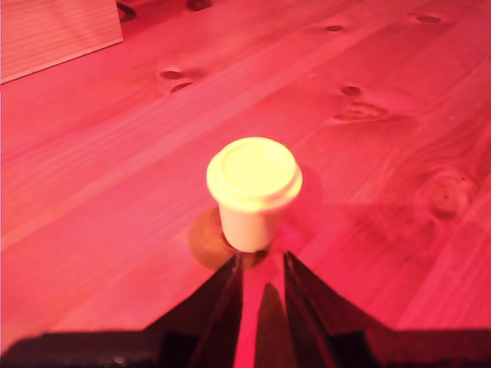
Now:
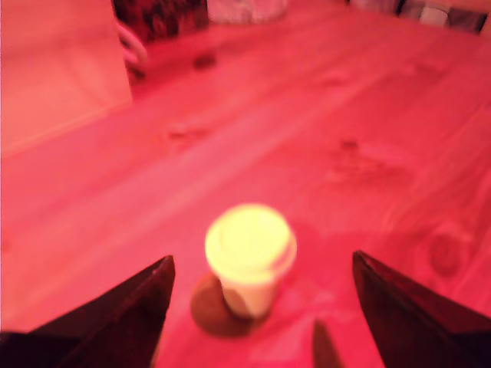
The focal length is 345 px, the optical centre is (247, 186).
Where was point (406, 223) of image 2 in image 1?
[407, 168]
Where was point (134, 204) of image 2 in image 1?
[127, 141]
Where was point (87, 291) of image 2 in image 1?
[79, 224]
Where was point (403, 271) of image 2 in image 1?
[402, 213]
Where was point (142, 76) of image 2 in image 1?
[132, 13]
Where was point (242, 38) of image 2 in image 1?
out of view
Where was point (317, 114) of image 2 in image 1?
[318, 60]
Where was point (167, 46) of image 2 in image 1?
out of view
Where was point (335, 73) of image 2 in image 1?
[337, 20]
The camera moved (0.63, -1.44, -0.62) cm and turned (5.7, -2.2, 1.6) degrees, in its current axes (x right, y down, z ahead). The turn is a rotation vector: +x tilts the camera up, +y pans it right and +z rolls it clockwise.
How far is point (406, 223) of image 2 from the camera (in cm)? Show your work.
Match in image 1: (407, 168)
Lens distortion: small
Without the rotation = (407, 168) rotated by (-5.7, 2.2, -1.6) degrees = (423, 198)
Disparity in y = 198 - 223 = -25 px
Pixels from centre = 198 - 186 = 12 px
Depth = (focal length * move down - pixels from centre * move ahead) / disparity = (345 * (-1.44) - 12 * (-0.62)) / (-25) = (-496.8 - (-7.44)) / (-25) = -489.36 / (-25) = 19.6 cm
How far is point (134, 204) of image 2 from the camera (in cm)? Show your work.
Match in image 1: (127, 141)
Lens distortion: small
Without the rotation = (127, 141) rotated by (-5.7, 2.2, -1.6) degrees = (142, 179)
Disparity in y = 179 - 204 = -25 px
Pixels from centre = 179 - 186 = -7 px
Depth = (focal length * move down - pixels from centre * move ahead) / disparity = (345 * (-1.44) - (-7) * (-0.62)) / (-25) = (-496.8 - 4.34) / (-25) = -501.14 / (-25) = 20.0 cm
